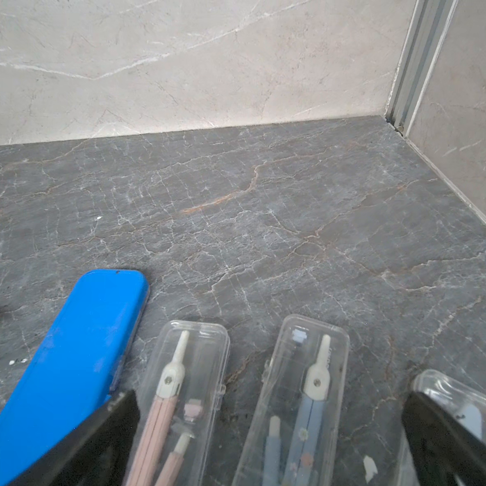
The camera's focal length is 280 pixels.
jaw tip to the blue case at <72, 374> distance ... 13.8 cm
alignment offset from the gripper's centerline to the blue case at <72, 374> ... 12.1 cm left, then 4.6 cm down
